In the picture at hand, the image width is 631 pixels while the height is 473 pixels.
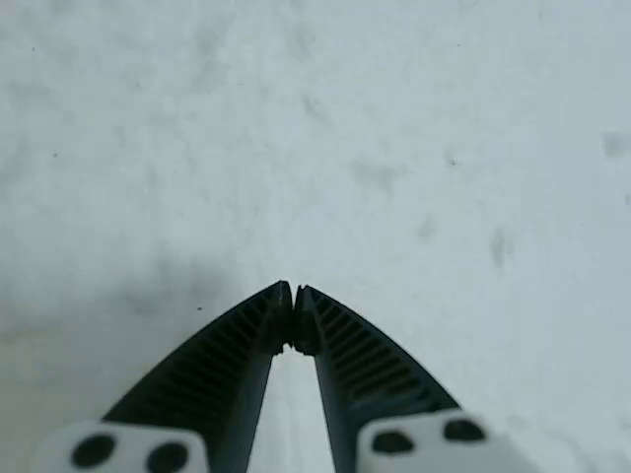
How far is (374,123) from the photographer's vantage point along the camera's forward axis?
15.5 cm

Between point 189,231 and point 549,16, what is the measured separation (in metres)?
0.174

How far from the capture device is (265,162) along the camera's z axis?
0.141m

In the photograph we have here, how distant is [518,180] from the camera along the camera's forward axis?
0.171 metres

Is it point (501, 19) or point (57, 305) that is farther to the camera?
point (501, 19)

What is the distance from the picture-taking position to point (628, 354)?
0.576 ft

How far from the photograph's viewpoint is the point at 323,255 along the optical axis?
5.60 inches

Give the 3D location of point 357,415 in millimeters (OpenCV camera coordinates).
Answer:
(9, 34, 83)

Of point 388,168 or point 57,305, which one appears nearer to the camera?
point 57,305

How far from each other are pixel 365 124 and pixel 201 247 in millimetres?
69

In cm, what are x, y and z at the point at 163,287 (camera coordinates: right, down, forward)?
(-4.1, 1.6, 12.6)

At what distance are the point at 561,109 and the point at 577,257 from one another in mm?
60

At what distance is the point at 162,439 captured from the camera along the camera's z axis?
73mm

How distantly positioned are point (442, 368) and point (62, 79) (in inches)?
5.72

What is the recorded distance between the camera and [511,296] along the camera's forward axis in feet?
0.532

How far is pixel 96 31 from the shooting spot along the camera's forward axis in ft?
0.427

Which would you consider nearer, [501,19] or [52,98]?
[52,98]

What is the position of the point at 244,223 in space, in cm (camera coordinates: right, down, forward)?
(-2.0, -0.2, 13.6)

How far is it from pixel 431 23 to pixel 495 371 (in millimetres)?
128

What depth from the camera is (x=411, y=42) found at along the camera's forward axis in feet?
0.540

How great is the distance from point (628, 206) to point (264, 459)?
0.174 meters
